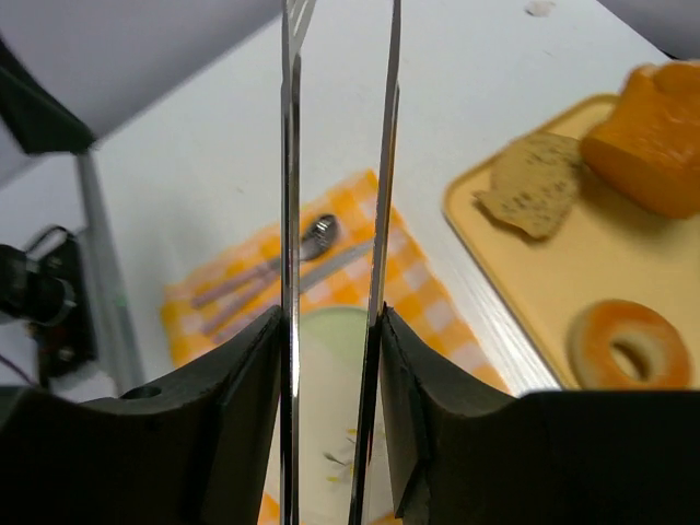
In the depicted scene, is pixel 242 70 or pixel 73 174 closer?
pixel 242 70

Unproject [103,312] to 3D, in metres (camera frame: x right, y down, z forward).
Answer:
(-0.335, 0.059, 0.576)

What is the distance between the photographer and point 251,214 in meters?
0.56

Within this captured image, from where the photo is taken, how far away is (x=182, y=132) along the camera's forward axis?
650 millimetres

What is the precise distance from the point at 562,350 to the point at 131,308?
1.701 ft

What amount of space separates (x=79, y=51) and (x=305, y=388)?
1.952ft

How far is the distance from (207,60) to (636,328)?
0.71 meters

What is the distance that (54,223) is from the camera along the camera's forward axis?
674 millimetres

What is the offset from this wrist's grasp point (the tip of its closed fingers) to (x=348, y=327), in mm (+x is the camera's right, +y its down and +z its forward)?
(4, 46, 307)

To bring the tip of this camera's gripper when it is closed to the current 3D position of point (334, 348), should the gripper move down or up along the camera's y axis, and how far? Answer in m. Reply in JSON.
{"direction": "down", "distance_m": 0.067}

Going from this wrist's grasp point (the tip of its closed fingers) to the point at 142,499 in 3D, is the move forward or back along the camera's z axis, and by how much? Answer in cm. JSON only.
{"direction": "back", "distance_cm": 9.6}

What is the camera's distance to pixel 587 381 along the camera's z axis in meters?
0.35

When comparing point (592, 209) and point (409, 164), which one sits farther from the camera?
point (409, 164)

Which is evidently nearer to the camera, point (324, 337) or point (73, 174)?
point (324, 337)

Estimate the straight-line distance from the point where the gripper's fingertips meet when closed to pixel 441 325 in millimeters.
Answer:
292

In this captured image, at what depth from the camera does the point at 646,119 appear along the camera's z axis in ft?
1.05

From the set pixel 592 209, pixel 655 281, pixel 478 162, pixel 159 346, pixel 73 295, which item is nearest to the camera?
pixel 655 281

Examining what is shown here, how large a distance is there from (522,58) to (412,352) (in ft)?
1.71

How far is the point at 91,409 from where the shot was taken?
42 mm

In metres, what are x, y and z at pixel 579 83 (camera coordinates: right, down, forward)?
(0.254, -0.206, 0.471)

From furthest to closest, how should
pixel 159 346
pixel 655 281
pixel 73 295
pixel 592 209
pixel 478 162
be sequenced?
pixel 73 295 → pixel 159 346 → pixel 478 162 → pixel 592 209 → pixel 655 281

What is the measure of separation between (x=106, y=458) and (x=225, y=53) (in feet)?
2.48

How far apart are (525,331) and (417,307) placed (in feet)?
0.35

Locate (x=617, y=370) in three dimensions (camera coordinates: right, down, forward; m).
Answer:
(0.214, 0.081, 0.341)

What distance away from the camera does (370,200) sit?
499mm

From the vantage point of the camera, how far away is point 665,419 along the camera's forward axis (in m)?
0.03

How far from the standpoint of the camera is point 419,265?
451mm
